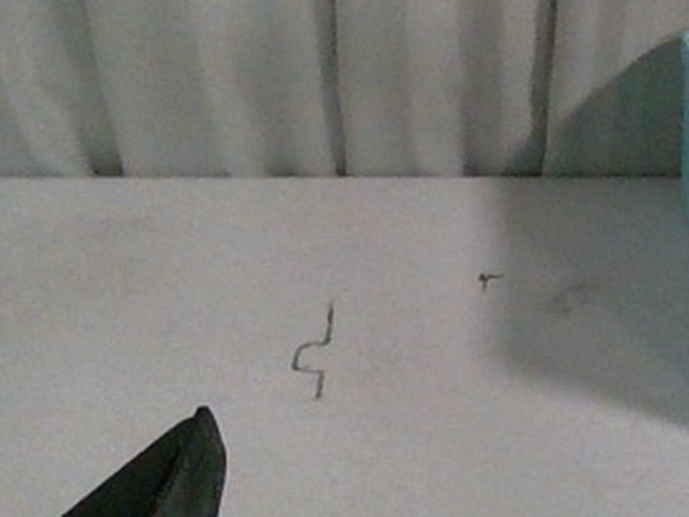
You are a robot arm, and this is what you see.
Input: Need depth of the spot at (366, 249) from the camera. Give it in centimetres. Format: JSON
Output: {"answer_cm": 55.5}
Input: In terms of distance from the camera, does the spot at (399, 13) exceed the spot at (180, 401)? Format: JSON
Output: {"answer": true}
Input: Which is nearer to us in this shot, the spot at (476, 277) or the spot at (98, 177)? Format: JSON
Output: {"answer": "spot at (476, 277)"}
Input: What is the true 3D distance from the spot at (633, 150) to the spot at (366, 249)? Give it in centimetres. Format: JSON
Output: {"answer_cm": 17.3}
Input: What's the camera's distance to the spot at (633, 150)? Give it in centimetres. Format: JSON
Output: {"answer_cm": 58.1}
